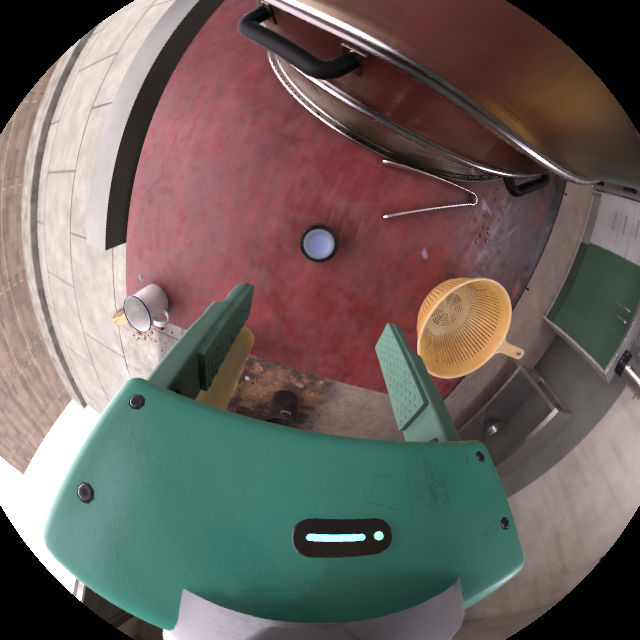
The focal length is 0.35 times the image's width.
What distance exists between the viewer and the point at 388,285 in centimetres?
41.6

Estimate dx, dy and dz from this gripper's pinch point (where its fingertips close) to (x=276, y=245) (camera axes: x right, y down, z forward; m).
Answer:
(-0.078, -0.132, 0.236)

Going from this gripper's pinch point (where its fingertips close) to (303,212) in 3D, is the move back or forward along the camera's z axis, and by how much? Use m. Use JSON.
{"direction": "forward", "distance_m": 0.207}

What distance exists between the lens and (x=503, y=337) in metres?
0.351

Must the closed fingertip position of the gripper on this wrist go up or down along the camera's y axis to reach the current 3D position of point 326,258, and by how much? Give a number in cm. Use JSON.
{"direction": "up", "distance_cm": 9.7}

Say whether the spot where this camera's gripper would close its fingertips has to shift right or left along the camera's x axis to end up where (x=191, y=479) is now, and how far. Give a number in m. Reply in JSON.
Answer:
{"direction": "left", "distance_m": 0.022}

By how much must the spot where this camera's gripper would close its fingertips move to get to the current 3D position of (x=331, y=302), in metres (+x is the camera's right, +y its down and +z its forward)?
(0.023, -0.032, 0.290)

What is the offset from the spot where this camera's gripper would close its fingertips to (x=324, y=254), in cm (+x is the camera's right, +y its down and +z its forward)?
(0.8, -10.2, 19.9)

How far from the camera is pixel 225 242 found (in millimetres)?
377

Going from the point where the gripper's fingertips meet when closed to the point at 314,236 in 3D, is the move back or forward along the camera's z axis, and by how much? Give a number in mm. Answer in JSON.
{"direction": "forward", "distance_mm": 185}

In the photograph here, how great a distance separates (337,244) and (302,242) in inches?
2.18

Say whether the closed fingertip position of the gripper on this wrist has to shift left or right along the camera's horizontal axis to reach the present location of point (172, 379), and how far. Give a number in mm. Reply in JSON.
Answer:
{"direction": "left", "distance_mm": 45}

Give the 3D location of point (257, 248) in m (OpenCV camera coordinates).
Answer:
(-0.115, -0.131, 0.385)

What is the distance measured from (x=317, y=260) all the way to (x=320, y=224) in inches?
2.32

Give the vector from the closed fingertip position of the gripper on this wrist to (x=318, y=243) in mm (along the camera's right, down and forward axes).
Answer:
(-2, -118, 191)

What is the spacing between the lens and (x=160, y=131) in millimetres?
249

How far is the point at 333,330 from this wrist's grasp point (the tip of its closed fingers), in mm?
324

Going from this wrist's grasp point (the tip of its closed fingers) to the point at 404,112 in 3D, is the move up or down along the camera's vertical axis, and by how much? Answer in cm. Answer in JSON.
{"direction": "up", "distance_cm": 21.7}

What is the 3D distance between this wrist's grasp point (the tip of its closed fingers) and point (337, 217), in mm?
275

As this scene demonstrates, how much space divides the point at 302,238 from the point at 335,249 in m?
0.055
